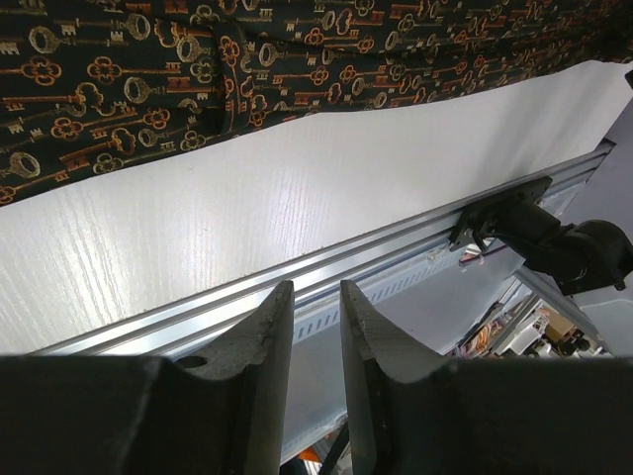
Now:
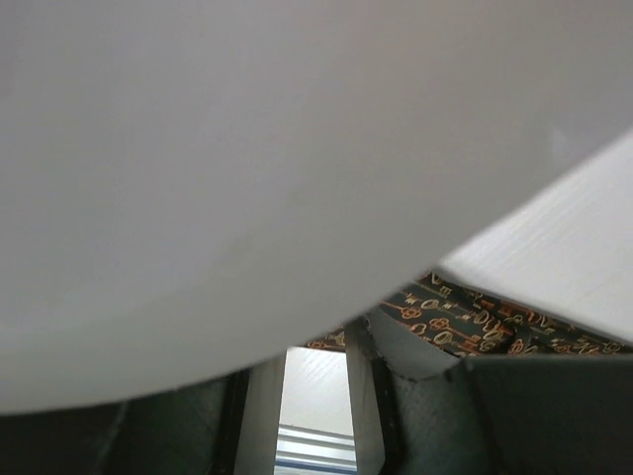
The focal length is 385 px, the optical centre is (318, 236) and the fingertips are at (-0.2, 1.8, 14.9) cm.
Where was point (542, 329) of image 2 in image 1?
[253, 13]
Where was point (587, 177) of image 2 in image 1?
out of view
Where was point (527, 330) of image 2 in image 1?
[233, 24]
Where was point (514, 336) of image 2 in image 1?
[216, 37]
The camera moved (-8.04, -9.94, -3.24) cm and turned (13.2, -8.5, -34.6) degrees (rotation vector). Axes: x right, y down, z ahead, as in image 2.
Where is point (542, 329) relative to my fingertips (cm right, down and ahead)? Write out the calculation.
In image 1: (253, 13)
Lens distortion: small
With the camera's turn undone = (253, 13) rotated by (-13.2, 8.5, 34.6) degrees = (412, 132)
Disparity in y = 132 - 329 = -197 px
Pixels from centre = 132 - 236 = -104 px
Depth = (focal length × move down - pixels from centre × move ahead) / disparity = (385 × (-9.94) - (-104) × (-3.24)) / (-197) = (-3826.9 - 336.96) / (-197) = -4163.86 / (-197) = 21.1 cm
Right of the camera ≈ 12.4 cm
Down from the camera ≈ 5.2 cm
Offset = (right, down, depth) - fingertips = (12.4, 5.2, 21.1) - (-0.2, 1.8, 14.9) = (12.6, 3.4, 6.2) cm
Is that point where the fingertips would close? no
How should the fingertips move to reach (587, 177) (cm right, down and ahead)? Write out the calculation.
In image 1: out of view, so can't triangulate
Depth ≈ 15.0 cm
Right of the camera = (x - centre x) × depth / focal length = (587 - 318) × 15.0 / 385 = 10.5 cm
Down from the camera = (y - centre y) × depth / focal length = (177 - 236) × 15.0 / 385 = -2.3 cm
Offset = (right, down, depth) - fingertips = (10.5, -2.3, 15.0) - (-0.2, 1.8, 14.9) = (10.7, -4.1, 0.1) cm
Is that point where the fingertips would close? no
